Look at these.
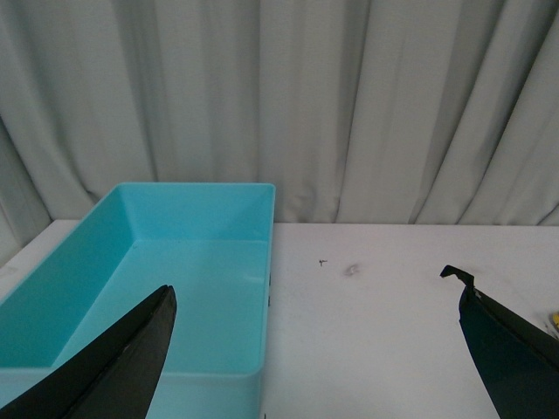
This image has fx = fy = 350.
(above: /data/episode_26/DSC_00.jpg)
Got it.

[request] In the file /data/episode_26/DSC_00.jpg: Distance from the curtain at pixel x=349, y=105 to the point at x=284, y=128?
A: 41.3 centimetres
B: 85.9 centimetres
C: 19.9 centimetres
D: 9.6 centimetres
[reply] D
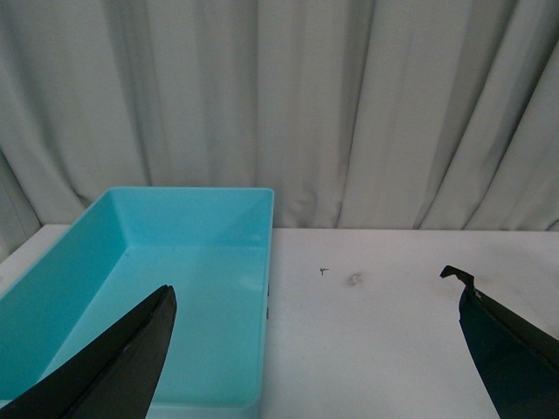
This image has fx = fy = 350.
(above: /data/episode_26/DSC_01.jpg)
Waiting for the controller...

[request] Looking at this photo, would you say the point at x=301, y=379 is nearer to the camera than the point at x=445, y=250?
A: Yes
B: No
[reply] A
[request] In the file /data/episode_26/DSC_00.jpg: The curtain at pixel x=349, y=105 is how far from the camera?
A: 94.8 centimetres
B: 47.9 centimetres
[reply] B
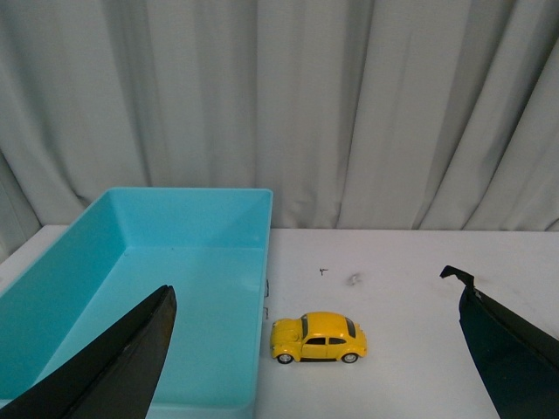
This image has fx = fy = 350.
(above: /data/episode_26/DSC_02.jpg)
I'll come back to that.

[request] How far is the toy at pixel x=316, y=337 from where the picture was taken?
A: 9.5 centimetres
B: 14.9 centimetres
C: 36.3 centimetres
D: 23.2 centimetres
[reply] C
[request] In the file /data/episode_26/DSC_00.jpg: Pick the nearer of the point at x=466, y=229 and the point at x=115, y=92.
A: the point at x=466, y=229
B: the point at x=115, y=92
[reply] B
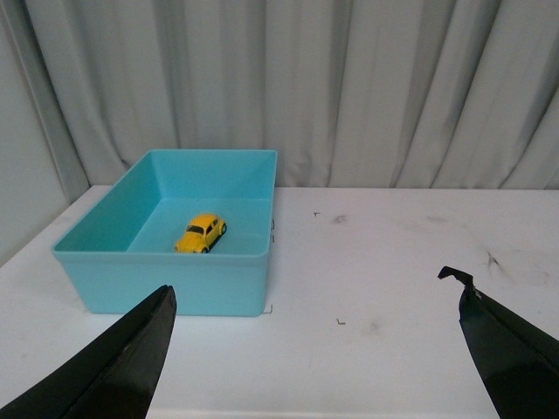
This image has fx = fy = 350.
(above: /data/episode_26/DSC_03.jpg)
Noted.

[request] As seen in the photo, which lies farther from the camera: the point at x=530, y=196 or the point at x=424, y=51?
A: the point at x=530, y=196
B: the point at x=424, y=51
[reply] A
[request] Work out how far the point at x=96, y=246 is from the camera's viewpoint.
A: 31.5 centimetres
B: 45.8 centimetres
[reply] B
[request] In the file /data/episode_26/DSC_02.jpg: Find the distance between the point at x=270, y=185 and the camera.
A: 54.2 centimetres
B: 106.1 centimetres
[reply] A
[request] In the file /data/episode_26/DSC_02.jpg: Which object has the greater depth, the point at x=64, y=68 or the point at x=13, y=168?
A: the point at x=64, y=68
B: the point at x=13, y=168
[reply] B
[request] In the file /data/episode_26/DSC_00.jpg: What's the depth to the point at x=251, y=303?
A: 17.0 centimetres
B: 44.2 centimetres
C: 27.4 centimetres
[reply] B
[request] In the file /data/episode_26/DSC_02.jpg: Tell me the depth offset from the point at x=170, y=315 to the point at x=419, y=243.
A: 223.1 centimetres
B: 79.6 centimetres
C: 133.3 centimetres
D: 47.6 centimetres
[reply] D
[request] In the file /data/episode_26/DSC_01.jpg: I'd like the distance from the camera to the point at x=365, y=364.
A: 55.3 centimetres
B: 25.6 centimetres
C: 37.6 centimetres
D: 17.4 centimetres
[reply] C
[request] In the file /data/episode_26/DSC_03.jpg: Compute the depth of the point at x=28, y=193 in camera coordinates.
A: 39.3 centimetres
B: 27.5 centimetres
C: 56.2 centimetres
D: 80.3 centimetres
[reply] C
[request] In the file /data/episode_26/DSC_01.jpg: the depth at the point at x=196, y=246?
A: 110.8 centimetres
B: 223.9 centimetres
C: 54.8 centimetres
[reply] C
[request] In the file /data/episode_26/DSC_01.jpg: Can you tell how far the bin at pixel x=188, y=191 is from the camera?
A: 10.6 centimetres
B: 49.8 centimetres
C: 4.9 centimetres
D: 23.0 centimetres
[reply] B
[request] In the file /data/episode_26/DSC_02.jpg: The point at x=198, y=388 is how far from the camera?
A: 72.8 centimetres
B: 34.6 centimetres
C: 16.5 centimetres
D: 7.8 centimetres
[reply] B
